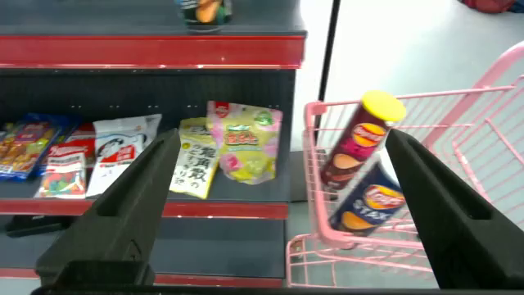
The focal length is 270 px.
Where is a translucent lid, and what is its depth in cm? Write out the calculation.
Pixel: (385, 106)
Edge pixels: (363, 97), (404, 115)
Apparent size = sqrt((404 - 363)^2 + (115 - 97)^2) = 45 px
True size ≈ 6.6 cm
Distance from the camera = focal length * true size / apparent size = 270 * 6.6 / 45 = 39.6 cm
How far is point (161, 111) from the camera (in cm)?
82.3
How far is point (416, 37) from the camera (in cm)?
228.2
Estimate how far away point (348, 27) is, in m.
2.372
